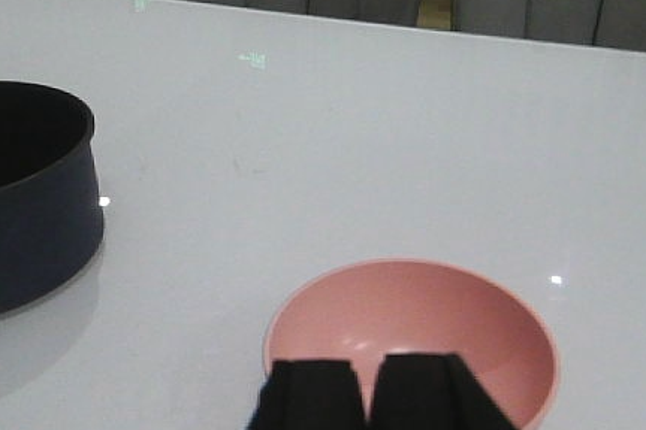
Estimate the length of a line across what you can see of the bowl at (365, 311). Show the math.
True span ≈ 13.3 cm
Opposite edges: (274, 316), (557, 359)
Span in the image = sqrt((557 - 274)^2 + (359 - 316)^2) = 286 px
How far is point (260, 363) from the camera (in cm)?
40.6
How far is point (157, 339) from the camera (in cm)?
42.1
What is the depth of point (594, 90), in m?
0.745
